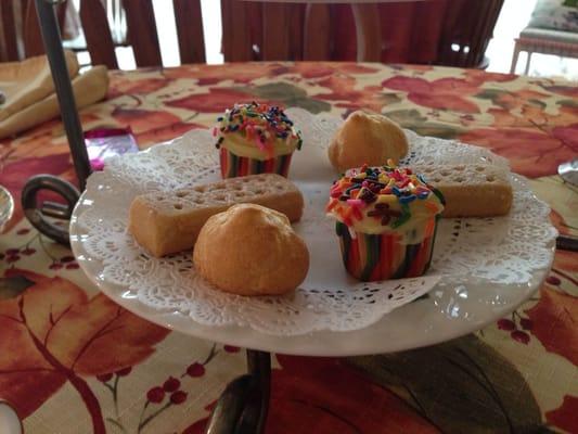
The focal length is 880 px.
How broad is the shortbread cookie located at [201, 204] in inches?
The shortbread cookie located at [201, 204]: about 1 in.
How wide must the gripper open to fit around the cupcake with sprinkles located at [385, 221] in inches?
I'd put it at 2 in.
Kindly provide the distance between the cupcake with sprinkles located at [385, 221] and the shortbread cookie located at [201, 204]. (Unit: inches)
Best guess: 3 in.
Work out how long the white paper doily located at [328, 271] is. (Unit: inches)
Approximately 8 in.
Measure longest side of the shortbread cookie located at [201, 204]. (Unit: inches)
I'd say 3 in.
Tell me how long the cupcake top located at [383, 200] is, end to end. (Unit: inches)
Somewhere around 2 in.
